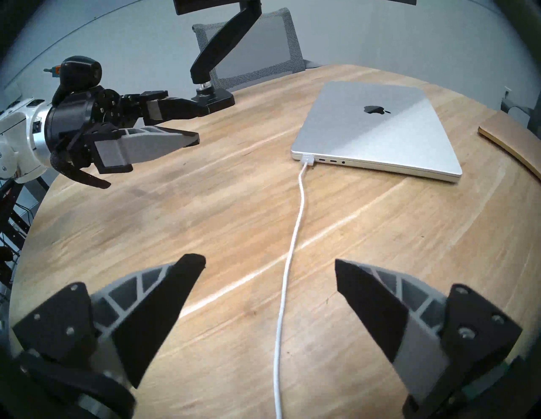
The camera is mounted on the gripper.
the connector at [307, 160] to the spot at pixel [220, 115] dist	27.9cm
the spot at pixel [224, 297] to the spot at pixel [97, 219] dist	24.0cm
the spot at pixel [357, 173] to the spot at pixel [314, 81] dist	39.9cm
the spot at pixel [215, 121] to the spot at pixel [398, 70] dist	246.7cm
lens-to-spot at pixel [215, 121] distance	42.8cm
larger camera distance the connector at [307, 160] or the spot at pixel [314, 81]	the spot at pixel [314, 81]
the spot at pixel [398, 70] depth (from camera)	191.2cm
